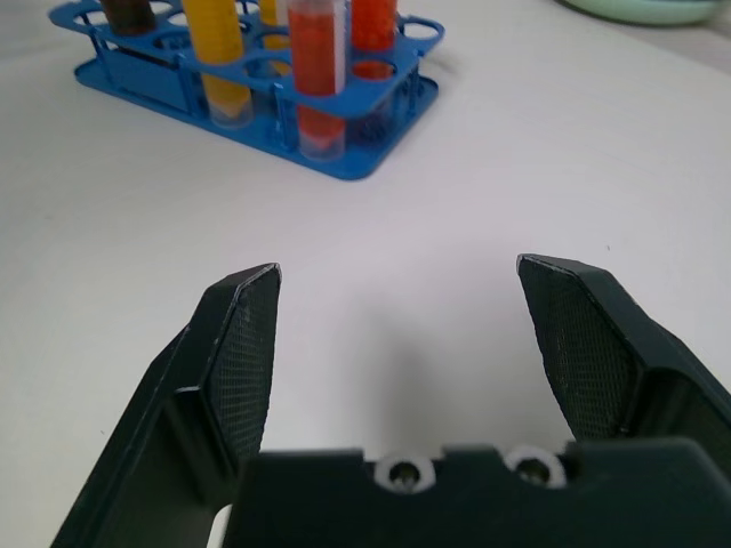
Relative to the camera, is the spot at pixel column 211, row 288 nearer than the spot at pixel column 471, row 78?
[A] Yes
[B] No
A
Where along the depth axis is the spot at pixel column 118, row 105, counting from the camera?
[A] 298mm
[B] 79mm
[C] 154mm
A
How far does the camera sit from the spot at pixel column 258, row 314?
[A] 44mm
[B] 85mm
B
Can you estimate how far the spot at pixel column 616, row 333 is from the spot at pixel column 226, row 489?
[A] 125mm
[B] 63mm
B
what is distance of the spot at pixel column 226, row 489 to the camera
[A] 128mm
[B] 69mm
B
